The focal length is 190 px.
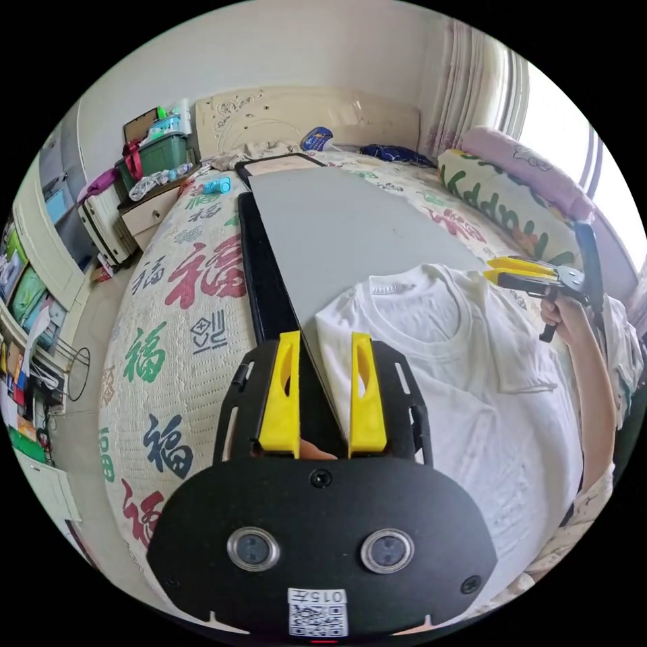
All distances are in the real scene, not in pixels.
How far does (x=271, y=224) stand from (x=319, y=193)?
389mm

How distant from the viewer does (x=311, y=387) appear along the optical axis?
312 mm

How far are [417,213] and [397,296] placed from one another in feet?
2.024

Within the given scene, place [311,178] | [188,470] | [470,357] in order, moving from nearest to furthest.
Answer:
[188,470], [470,357], [311,178]

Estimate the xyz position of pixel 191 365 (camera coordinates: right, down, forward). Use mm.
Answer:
(-281, 74, 332)

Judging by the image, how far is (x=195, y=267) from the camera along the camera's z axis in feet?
1.641

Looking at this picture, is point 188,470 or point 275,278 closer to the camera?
point 188,470

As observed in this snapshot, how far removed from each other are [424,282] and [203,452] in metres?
0.626

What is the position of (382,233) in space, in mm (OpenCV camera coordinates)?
(195, -331, 584)

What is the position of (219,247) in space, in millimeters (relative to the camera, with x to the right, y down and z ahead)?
(-361, -279, 548)

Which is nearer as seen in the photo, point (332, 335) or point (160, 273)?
point (332, 335)

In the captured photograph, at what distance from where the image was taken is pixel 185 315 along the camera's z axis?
404 millimetres

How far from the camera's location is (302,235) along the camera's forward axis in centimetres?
54.8

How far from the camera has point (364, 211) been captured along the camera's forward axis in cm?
67.9

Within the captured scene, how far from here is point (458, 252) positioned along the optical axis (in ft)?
1.882

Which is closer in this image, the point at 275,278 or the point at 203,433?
the point at 203,433

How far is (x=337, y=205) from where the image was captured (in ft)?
2.297

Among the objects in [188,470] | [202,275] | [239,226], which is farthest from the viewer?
[239,226]

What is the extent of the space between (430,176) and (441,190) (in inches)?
22.17

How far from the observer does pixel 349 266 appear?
0.474 m

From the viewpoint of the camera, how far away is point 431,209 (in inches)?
31.72

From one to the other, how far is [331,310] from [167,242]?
2.652ft

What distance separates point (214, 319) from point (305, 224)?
0.435m
